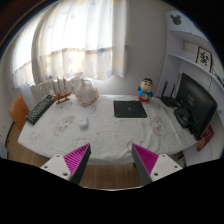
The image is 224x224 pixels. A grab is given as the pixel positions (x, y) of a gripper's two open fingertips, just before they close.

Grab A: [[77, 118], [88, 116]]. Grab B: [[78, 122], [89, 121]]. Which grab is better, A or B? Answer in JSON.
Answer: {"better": "B", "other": "slips"}

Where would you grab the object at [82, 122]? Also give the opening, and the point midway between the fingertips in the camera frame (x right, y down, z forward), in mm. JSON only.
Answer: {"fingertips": [[77, 122], [89, 121]], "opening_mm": 75, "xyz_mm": [-179, 66, 529]}

